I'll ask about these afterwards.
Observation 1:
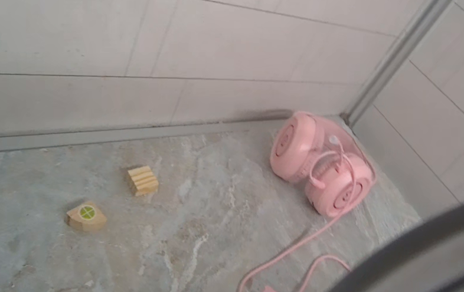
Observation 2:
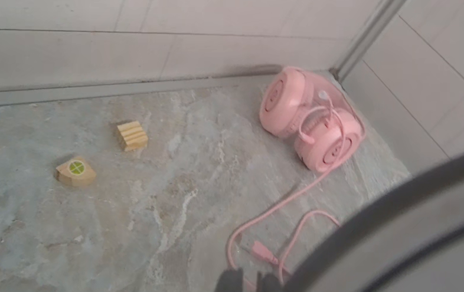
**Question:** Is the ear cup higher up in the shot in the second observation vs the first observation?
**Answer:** yes

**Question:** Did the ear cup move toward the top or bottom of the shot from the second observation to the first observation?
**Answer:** bottom

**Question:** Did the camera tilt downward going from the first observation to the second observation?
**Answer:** yes

